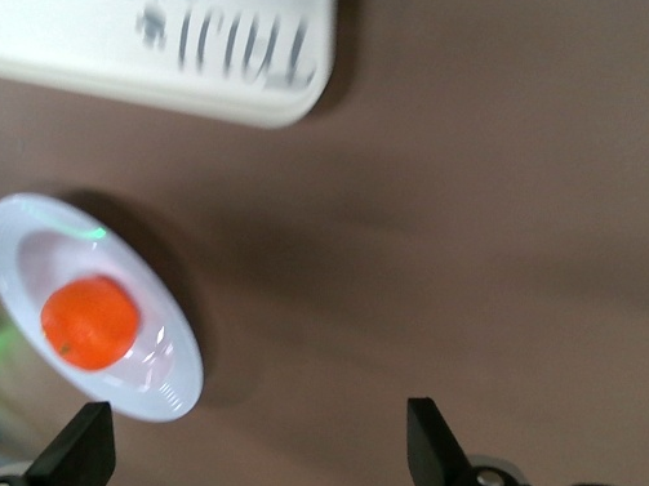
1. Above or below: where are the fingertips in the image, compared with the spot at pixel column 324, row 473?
Above
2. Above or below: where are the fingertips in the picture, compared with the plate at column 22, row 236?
Below
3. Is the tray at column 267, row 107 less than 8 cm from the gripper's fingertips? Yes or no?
No
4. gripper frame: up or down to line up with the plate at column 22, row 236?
up
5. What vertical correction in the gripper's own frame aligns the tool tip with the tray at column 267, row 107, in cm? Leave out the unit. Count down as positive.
-10.9
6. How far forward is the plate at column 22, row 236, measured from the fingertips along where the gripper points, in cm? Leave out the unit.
22.9
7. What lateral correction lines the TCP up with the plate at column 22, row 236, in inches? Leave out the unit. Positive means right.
-7.8
